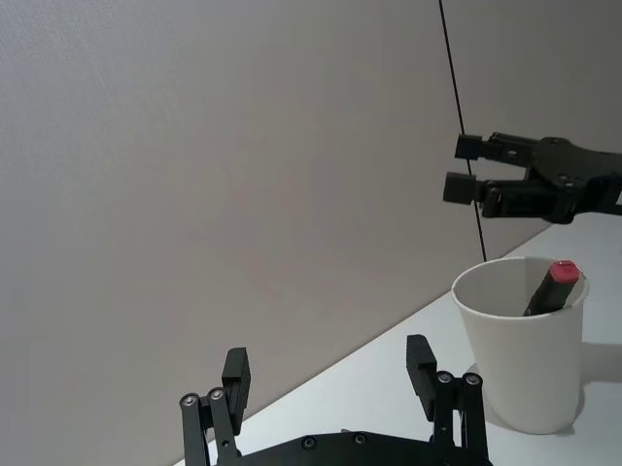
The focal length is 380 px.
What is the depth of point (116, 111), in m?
0.293
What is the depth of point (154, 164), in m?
0.311
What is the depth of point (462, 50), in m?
0.452
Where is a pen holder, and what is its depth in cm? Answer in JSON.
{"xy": [528, 356], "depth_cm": 25.1}
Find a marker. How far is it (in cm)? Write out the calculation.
Location: (549, 298)
Edges: (540, 284), (565, 299)
Size in the image = sqrt((565 - 540)^2 + (299 - 284)^2) = 29 px
Real size ≈ 1.6 cm
Depth = focal length * real size / size in the image = 380 * 1.6 / 29 = 21.0 cm
